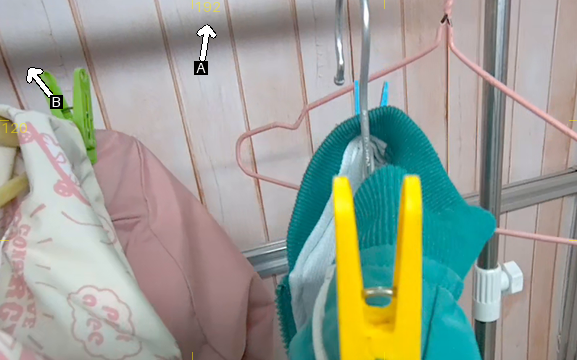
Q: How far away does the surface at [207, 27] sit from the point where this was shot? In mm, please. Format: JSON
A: {"value_mm": 590}
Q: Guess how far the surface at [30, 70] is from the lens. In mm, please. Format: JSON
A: {"value_mm": 554}
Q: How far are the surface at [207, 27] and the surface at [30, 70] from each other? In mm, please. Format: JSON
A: {"value_mm": 168}
